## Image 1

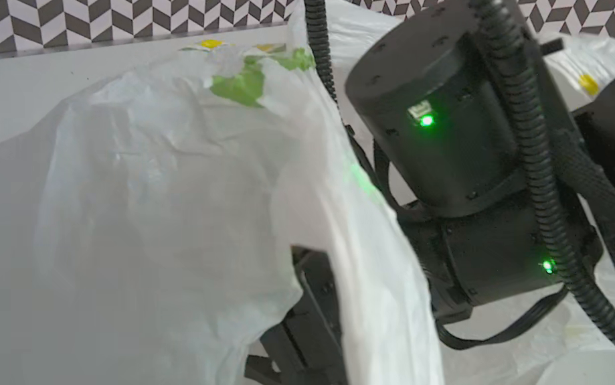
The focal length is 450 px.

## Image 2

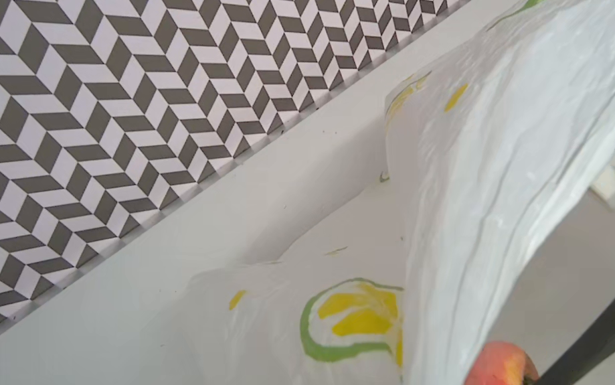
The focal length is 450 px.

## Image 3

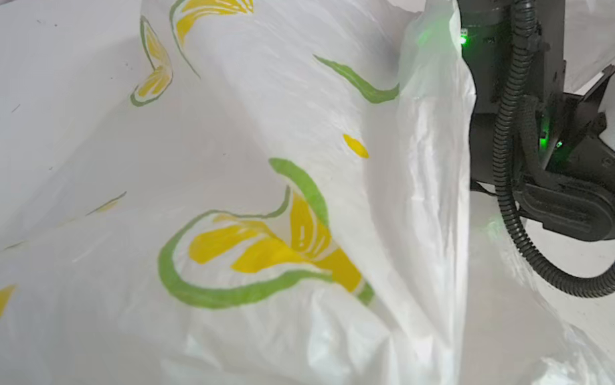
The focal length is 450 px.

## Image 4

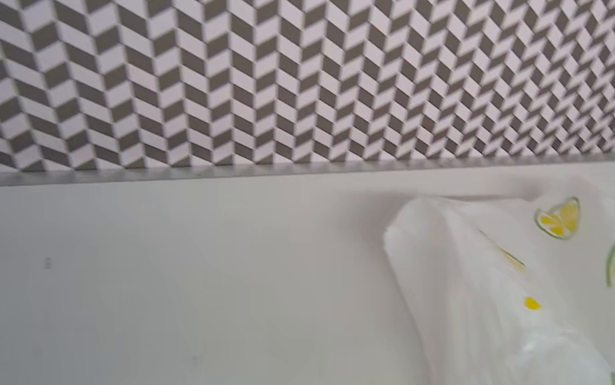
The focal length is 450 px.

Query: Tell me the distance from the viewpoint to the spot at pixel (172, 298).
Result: 47.2 cm.
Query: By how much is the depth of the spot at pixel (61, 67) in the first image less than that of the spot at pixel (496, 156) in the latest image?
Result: 13.9 cm.
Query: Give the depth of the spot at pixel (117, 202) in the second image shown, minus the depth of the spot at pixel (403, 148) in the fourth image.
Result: -8.8 cm.
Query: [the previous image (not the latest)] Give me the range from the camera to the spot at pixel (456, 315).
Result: 10.5 cm.
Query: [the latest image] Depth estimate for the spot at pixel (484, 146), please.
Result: 65.3 cm.
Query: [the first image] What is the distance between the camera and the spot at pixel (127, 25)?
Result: 62.3 cm.
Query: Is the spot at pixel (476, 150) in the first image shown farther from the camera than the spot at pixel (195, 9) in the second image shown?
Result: Nope.
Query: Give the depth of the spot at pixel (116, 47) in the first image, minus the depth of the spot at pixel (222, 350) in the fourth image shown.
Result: 14.3 cm.
